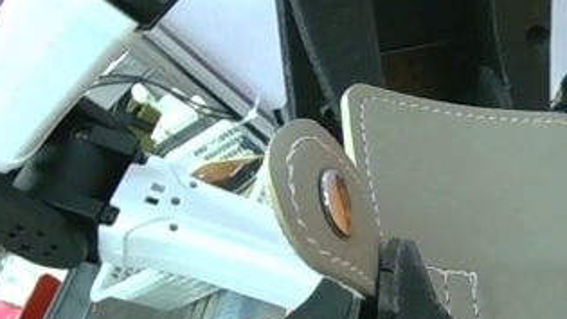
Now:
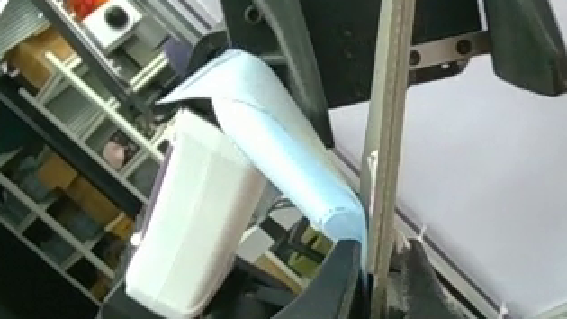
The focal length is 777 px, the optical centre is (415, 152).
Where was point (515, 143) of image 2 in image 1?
hidden
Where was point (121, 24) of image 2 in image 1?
out of view
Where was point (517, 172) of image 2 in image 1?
hidden
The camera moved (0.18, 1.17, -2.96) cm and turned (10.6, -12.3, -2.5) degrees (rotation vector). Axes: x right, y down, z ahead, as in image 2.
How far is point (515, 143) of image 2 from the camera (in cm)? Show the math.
Match in image 1: hidden, so can't triangulate
Depth ≈ 78.5 cm
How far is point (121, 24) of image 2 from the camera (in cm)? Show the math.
Match in image 1: out of view, so can't triangulate
Depth ≈ 80.6 cm
